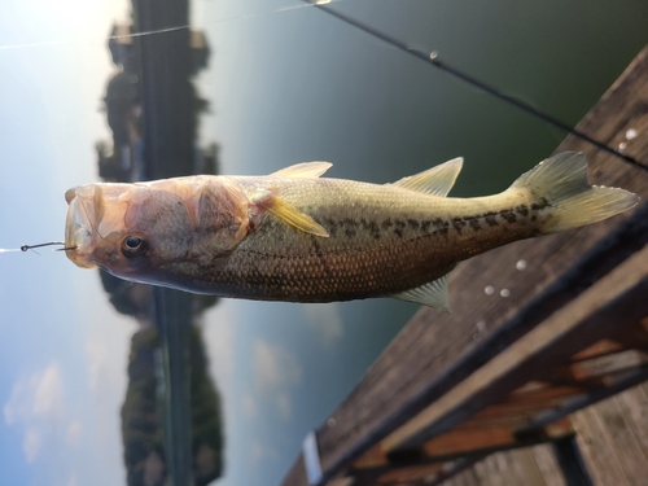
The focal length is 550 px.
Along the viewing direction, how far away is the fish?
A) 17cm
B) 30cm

B

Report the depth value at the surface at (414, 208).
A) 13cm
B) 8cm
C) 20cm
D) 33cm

D

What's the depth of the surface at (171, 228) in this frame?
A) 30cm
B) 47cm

A

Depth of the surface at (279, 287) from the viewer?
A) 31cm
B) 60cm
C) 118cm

A

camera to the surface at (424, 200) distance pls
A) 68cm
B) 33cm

B

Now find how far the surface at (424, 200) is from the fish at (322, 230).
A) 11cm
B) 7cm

B

